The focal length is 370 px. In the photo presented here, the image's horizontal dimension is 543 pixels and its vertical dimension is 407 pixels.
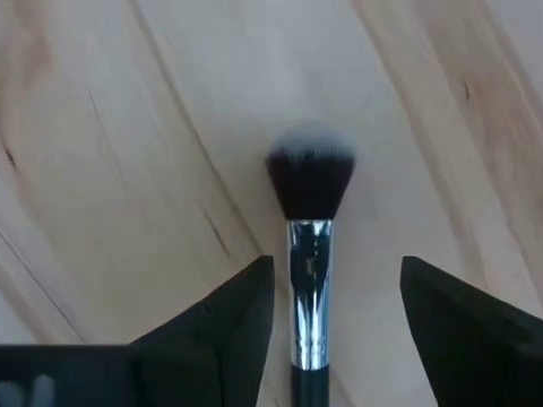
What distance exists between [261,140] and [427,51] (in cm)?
6.1

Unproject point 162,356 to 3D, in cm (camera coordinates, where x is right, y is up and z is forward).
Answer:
(-1.2, -1.7, 4.3)

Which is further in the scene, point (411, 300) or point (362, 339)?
point (362, 339)

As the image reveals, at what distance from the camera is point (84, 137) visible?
0.111m

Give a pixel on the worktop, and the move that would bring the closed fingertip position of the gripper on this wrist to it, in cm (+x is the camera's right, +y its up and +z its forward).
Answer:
(110, 135), offset (-6.7, 3.9, 0.3)

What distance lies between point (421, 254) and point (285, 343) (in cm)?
5.5

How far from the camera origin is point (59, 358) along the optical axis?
0.038m

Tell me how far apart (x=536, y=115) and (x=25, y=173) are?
0.164 meters

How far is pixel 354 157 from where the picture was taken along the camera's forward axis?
11.5 centimetres

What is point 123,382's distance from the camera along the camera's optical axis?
0.038m

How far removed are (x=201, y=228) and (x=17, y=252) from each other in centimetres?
5.4

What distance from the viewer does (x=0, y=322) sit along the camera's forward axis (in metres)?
0.116

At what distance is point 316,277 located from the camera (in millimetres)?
113

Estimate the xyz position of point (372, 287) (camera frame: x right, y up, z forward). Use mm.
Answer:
(34, -28, 121)

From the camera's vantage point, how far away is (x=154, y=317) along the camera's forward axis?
11.9 cm

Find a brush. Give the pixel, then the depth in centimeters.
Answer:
(310, 226), 11.2 centimeters

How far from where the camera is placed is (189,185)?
0.367 feet
